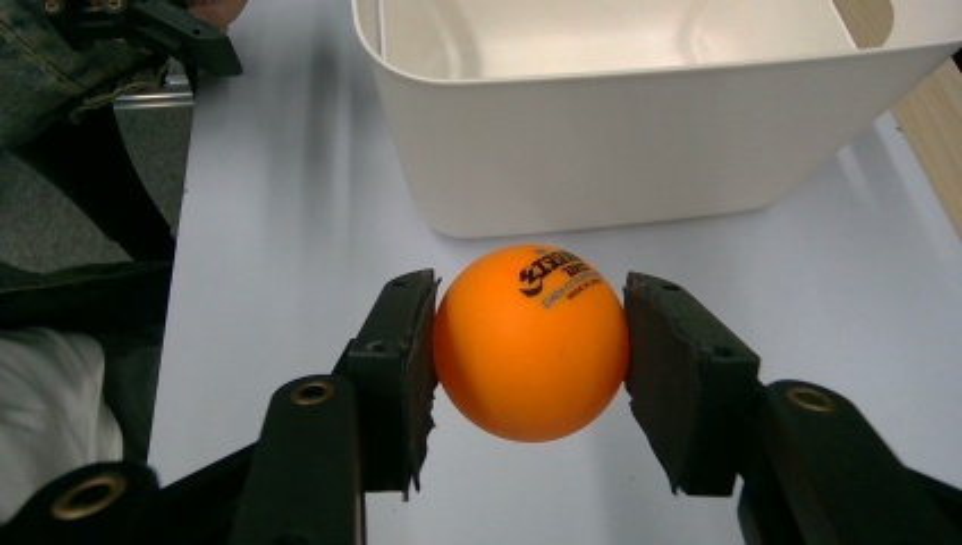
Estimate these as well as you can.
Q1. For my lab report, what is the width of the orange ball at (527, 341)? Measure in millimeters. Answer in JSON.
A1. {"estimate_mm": 32}

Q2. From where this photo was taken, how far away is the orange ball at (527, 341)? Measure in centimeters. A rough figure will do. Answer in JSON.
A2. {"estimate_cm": 7}

